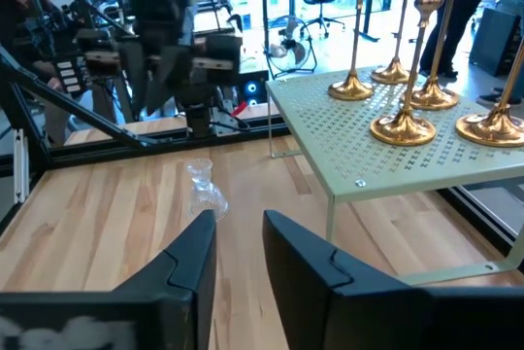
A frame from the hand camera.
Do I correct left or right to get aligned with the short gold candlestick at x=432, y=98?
Right!
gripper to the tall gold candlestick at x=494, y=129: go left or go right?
Right, as far as I can tell.
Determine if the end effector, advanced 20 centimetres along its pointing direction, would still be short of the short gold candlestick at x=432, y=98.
Yes.
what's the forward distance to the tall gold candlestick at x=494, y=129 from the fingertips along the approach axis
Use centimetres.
21.8 centimetres more.
